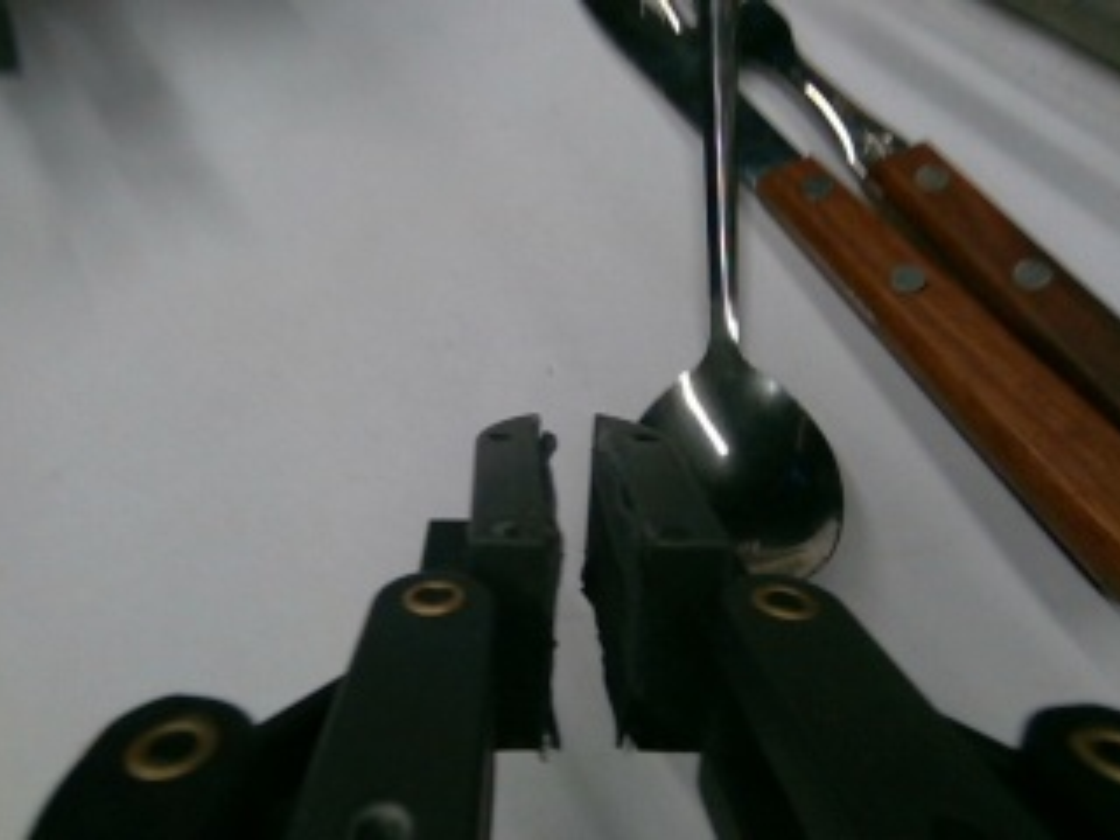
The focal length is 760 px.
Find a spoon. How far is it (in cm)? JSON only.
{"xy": [740, 428], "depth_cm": 11.4}
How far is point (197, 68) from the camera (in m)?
0.220
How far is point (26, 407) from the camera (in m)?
0.172
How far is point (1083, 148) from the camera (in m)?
0.152
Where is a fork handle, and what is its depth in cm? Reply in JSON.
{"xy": [1090, 344], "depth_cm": 12.3}
